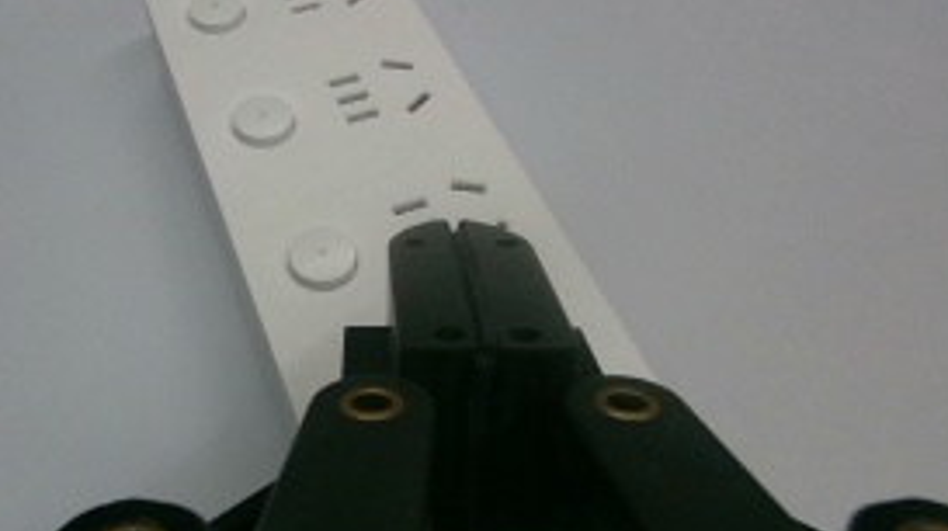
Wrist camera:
Check whether the round button measures more than 26mm from side to side. Answer yes or no.
=> no
what is distance of the power strip to the camera
Report lengths in mm.
=> It's roughly 182mm from the lens.
What's the camera's distance to the round button? Report lengths in mm.
=> The round button sits about 159mm away.
